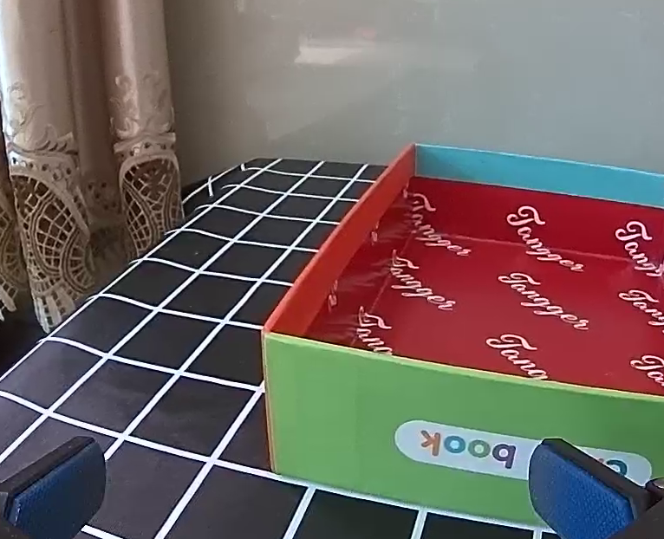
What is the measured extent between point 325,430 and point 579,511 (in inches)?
4.01

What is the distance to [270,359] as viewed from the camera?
0.195 meters

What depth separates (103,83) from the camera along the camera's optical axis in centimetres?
56.2

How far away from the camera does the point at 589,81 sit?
1.718ft

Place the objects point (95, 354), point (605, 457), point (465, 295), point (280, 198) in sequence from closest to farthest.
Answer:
1. point (605, 457)
2. point (95, 354)
3. point (465, 295)
4. point (280, 198)

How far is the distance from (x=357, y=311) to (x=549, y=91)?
0.347 meters

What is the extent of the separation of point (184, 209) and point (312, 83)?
0.174m

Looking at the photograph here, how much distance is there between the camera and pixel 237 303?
1.103 ft

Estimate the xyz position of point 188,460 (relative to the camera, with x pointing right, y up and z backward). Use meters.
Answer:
(-0.052, -0.070, -0.226)

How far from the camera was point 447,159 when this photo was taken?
0.392 meters

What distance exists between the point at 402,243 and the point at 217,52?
0.337m

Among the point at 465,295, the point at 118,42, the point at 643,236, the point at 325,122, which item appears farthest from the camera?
the point at 325,122

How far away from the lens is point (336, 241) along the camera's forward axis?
26.5 centimetres

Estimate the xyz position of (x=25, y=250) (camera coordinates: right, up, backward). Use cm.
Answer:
(-28.0, 1.8, -54.8)

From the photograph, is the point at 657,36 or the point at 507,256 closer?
the point at 507,256

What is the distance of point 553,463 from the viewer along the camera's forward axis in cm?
12.4

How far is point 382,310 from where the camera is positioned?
0.323 meters

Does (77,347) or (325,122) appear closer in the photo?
(77,347)

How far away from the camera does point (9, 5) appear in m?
0.461

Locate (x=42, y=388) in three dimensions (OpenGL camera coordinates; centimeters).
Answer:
(-12.8, -5.2, -26.3)

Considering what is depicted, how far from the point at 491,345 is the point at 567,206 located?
13.4cm

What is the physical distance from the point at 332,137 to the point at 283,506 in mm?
458

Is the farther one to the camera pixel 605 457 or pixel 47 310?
pixel 47 310
